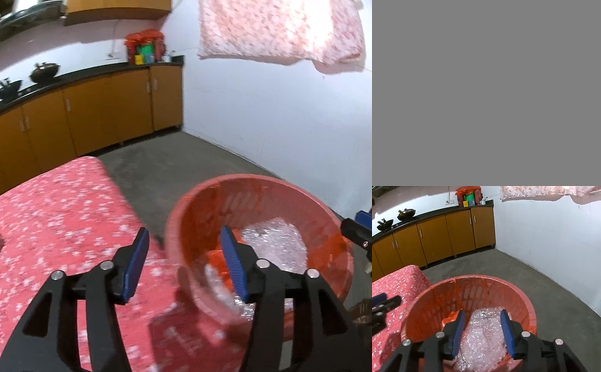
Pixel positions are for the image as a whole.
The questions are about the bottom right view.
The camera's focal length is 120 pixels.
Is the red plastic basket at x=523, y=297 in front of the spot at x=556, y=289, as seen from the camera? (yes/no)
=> Yes
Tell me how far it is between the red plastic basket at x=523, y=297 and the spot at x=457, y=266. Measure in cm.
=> Approximately 137.4 cm
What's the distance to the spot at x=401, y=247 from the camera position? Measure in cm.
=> Approximately 123.0 cm
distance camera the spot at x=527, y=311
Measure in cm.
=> Approximately 20.4 cm
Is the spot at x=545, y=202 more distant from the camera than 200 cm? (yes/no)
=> No
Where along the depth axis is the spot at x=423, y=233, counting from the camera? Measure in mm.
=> Approximately 1316 mm
